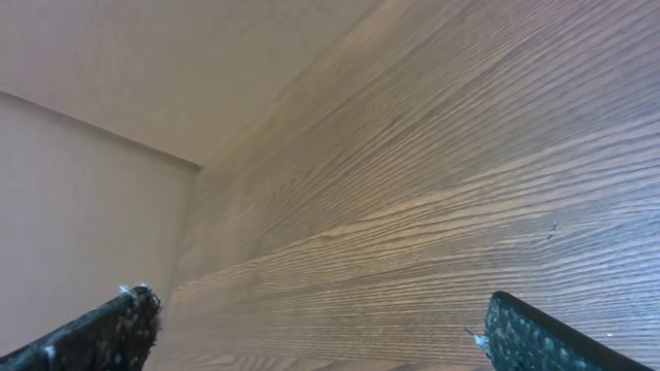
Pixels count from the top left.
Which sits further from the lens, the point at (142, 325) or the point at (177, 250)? the point at (177, 250)
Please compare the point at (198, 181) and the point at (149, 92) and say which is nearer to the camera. the point at (149, 92)
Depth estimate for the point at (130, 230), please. 0.939 m
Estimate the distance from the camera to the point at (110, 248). 0.897 m
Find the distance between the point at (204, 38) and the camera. 0.646 m
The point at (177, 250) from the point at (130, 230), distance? 0.141 m
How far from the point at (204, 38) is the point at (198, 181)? 0.539 m
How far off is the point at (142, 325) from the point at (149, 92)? 0.840 m
